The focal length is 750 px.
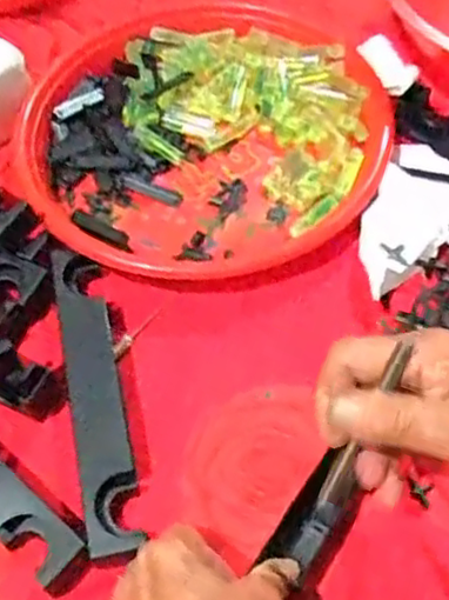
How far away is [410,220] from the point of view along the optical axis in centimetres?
47.9

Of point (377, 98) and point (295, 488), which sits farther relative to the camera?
point (377, 98)

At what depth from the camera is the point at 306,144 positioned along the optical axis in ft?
1.742

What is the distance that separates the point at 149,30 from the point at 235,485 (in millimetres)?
368

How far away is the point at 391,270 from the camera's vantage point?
18.22 inches

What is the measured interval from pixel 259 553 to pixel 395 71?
350mm

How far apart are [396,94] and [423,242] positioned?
0.126m

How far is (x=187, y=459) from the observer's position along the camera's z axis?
16.67 inches

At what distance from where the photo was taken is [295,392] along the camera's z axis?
0.444 metres

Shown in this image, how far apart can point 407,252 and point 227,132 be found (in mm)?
161

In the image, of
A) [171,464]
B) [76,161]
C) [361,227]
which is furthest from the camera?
[76,161]

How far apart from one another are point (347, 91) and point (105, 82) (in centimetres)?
18.0

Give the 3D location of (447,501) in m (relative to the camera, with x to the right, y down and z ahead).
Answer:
(0.116, 0.105, 0.399)

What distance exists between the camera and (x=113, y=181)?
20.55 inches

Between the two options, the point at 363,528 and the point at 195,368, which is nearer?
the point at 363,528

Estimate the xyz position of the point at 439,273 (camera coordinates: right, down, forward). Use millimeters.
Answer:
(132, -16, 474)

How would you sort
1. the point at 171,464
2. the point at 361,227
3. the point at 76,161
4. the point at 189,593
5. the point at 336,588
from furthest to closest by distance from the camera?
1. the point at 76,161
2. the point at 361,227
3. the point at 171,464
4. the point at 336,588
5. the point at 189,593

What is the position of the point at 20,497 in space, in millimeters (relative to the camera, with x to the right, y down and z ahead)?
(-107, 103, 390)

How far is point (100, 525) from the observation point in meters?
0.379

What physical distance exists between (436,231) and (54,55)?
0.343 m

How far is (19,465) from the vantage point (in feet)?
1.379

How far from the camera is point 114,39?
594 millimetres

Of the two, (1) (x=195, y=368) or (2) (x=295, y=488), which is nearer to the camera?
(2) (x=295, y=488)
